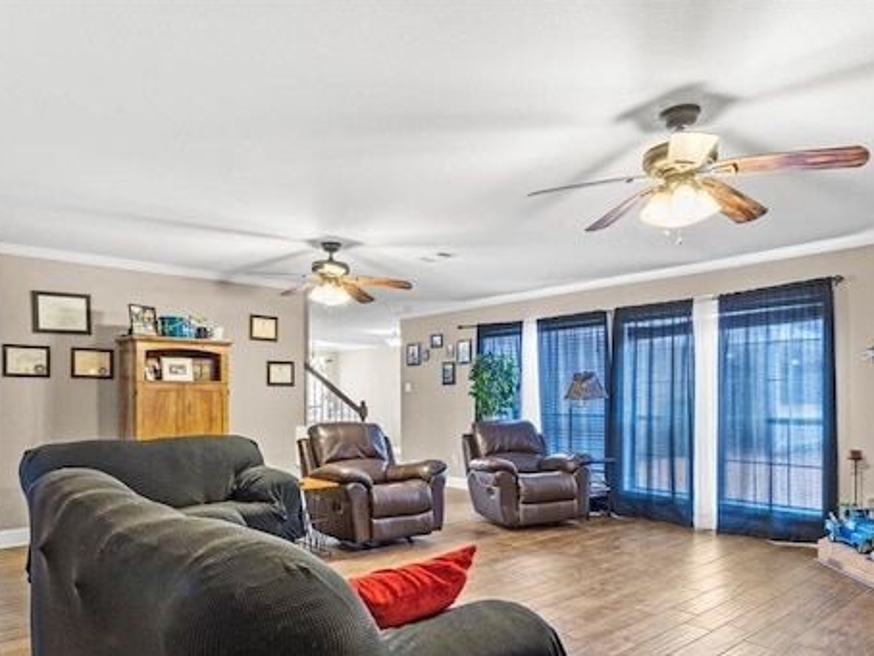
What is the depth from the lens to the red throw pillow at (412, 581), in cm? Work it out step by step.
Edges: (349, 584), (476, 550)
True size across the line of sight ≈ 27.5 cm
Size in the image = √((476 − 349)² + (584 − 550)²) = 131 px
Focal length ≈ 630 px
Depth = focal length × true size / size in the image = 630 × 27.5 / 131 = 132.3 cm
